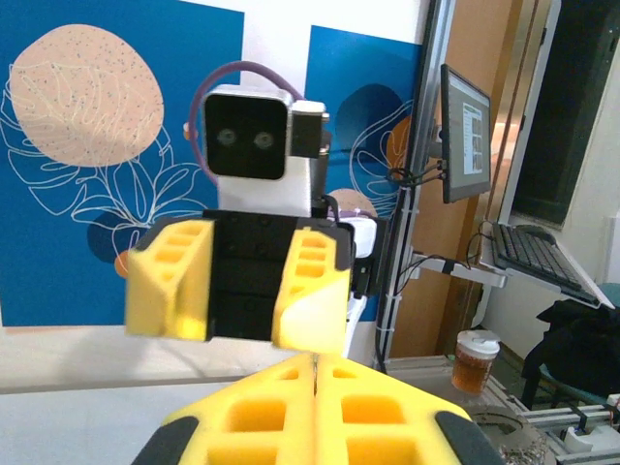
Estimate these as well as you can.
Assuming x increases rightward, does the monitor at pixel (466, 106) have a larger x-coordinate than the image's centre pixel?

yes

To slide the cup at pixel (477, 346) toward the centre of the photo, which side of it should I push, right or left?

right

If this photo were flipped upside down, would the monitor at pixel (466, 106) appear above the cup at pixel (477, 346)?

no

